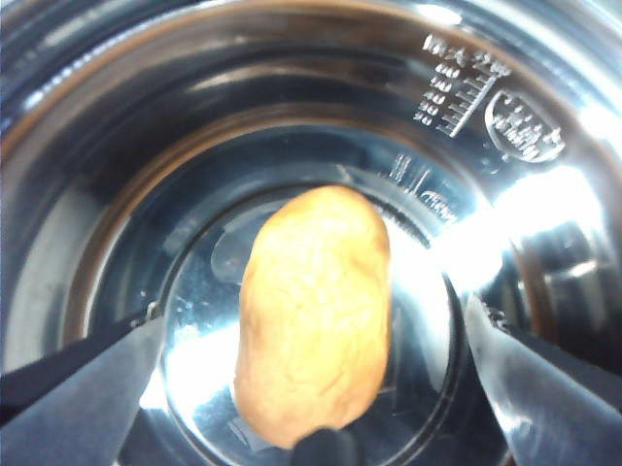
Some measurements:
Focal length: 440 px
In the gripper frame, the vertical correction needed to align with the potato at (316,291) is 1.0 centimetres up.
